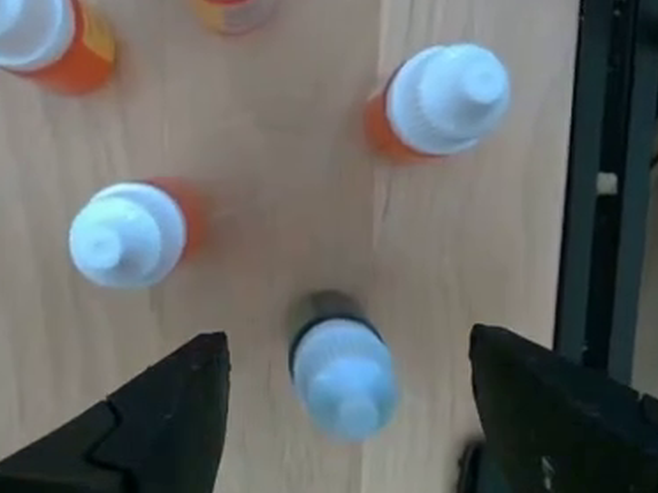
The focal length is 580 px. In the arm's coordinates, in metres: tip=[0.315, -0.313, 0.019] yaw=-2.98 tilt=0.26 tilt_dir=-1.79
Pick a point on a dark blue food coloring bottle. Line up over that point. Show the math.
Dark blue food coloring bottle: at (342, 375)
Where the gripper would land: (345, 345)
Offset right in the image ≈ -0.004 m
Offset up in the image ≈ 0.000 m
Image right, in the arm's axes = (cos(yaw), sin(yaw)) = (cos(-2.98), sin(-2.98)) = (-0.987, -0.161)
Image up, in the arm's axes = (-sin(yaw), cos(yaw)) = (0.161, -0.987)
Move = offset right · image right + offset up · image up = -0.004 · (-0.987, -0.161) + 0.000 · (0.161, -0.987) = (0.004, 0.001) m
Goal = tip + move = (0.315, -0.313) + (0.004, 0.001) = (0.319, -0.312) m
Distance to move = √(0.004² + 0.001²) = 0.004 m
Lined up before the move (within 0.02 m)? 0.004 < 0.02, so yes
